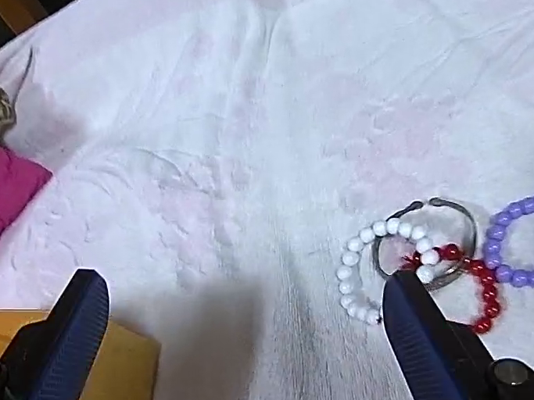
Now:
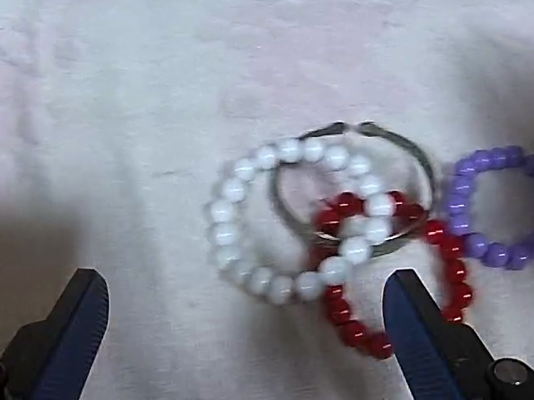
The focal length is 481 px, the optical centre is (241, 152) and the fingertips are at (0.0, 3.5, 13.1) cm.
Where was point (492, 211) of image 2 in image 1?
[524, 245]
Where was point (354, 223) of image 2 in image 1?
[416, 268]
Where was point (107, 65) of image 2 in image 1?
[268, 184]
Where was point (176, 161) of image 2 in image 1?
[316, 244]
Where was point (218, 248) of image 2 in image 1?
[342, 295]
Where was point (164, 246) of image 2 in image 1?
[311, 298]
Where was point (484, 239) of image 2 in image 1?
[510, 267]
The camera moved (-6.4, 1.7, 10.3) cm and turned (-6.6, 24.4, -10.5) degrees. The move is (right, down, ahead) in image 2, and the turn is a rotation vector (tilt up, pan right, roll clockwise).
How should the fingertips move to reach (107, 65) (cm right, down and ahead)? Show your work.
Match in image 1: (268, 184)
Lens distortion: too large to triangulate
Estimated depth ~ 23.0 cm
Right of the camera ~ -6.7 cm
Down from the camera ~ -4.3 cm
Offset = (right, down, depth) - fingertips = (-6.7, -4.3, 23.0) - (0.0, 3.5, 13.1) = (-6.7, -7.8, 9.9) cm
Would the fingertips close on that exact spot? no
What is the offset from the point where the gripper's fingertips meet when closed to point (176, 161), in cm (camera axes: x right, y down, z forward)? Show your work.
Match in image 1: (316, 244)
Lens distortion: small
Without the rotation = (316, 244) rotated by (6.6, -24.4, 10.5) degrees = (95, 182)
Parallax in x = 95 - 176 = -81 px
Pixels from centre = 95 - 241 = -146 px
Depth = (focal length * move right - pixels from centre * move ahead) / parallax = (481 * (-6.4) - (-146) * 10.3) / (-81) = (-3078.4 - (-1503.8)) / (-81) = -1574.6 / (-81) = 19.4 cm
Right of the camera = (x - centre x) * depth / focal length = (176 - 241) * 19.4 / 481 = -2.6 cm
Down from the camera = (y - centre y) * depth / focal length = (161 - 152) * 19.4 / 481 = 0.4 cm
Offset = (right, down, depth) - fingertips = (-2.6, 0.4, 19.4) - (0.0, 3.5, 13.1) = (-2.6, -3.1, 6.3) cm
Would the fingertips close on that exact spot? no
